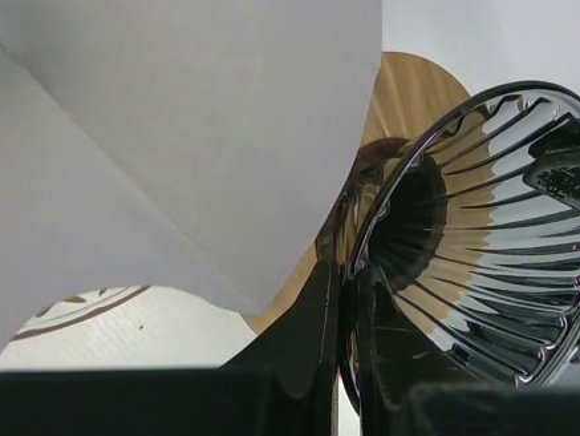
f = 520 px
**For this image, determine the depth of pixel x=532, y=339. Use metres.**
0.178 m

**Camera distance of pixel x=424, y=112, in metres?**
0.181 m

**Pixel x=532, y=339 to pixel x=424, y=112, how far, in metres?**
0.090 m

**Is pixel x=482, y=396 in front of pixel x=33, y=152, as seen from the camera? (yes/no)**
Yes

